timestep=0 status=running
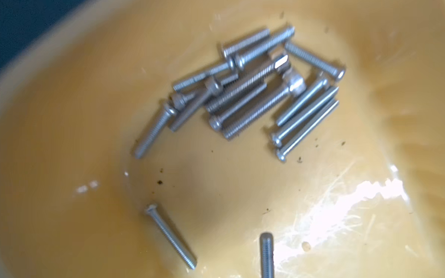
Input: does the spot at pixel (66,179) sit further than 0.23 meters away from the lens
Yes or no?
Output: No
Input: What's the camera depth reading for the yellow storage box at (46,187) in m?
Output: 0.105 meters
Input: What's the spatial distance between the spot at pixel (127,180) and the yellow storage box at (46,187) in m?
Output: 0.043 meters
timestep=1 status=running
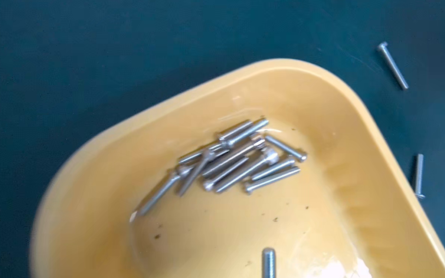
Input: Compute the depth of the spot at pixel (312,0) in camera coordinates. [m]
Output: 0.209 meters
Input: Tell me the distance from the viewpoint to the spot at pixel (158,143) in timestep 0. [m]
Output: 0.143 meters
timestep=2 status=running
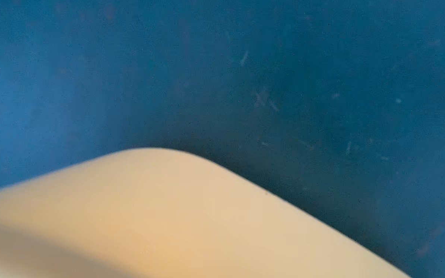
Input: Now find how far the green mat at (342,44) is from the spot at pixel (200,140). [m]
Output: 0.049 meters
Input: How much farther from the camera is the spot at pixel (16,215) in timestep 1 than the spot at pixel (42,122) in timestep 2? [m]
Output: 0.074 meters
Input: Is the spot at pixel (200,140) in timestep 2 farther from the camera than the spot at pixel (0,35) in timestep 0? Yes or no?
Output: No
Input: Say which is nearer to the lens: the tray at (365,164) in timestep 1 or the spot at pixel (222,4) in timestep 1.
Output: The tray at (365,164) in timestep 1
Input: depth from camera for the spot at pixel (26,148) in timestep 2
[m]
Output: 0.097 meters
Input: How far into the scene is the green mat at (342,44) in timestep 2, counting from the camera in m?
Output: 0.067 meters
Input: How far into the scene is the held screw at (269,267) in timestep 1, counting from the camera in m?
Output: 0.090 meters
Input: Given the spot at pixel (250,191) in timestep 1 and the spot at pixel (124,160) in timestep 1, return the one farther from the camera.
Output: The spot at pixel (250,191) in timestep 1
